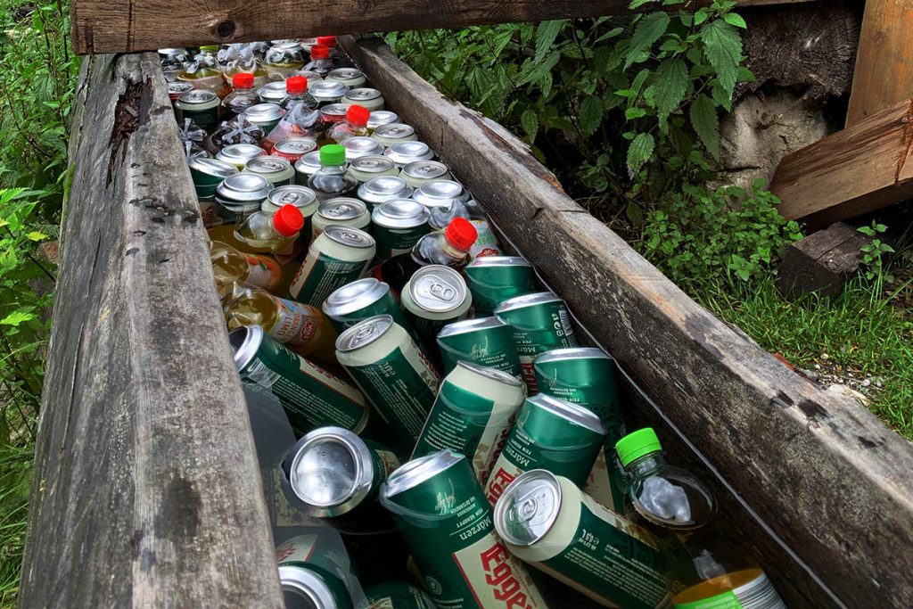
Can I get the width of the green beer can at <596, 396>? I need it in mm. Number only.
68
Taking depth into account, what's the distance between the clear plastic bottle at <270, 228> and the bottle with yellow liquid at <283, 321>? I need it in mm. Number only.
193
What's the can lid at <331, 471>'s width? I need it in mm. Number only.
63
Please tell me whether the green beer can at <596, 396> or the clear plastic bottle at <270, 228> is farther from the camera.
clear plastic bottle
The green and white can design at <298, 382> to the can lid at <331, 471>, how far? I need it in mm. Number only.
138
